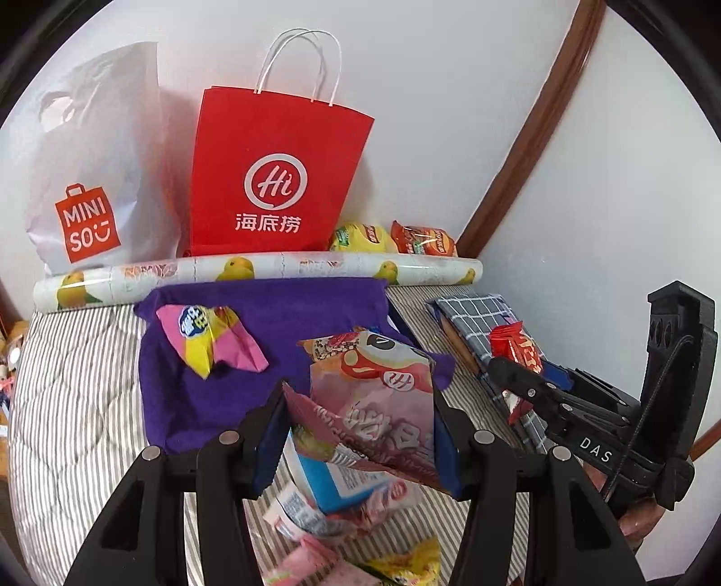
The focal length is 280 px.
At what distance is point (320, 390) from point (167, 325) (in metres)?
0.239

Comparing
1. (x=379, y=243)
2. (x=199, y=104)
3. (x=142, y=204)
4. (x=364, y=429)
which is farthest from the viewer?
(x=379, y=243)

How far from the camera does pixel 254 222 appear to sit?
359mm

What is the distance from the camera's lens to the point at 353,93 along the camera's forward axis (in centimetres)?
34.9

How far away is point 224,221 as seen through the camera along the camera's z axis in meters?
0.337

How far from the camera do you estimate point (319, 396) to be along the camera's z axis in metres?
0.098

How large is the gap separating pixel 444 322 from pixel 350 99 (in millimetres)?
418

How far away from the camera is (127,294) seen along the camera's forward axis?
10.40 inches

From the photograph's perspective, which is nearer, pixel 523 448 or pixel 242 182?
pixel 242 182

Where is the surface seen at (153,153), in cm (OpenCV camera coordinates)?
(-24.4, -19.3, 22.6)

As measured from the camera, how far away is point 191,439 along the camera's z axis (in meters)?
0.186

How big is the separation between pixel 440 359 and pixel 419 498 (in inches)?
8.60

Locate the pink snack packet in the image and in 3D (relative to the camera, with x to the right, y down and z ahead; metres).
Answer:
[373, 405], at (0.006, 0.032, 0.091)

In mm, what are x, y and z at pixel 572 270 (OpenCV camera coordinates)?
(514, -102, 505)

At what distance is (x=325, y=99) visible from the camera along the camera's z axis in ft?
1.130

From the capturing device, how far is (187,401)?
236 millimetres

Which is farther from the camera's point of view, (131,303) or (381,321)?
(381,321)

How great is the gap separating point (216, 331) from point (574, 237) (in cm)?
72.3
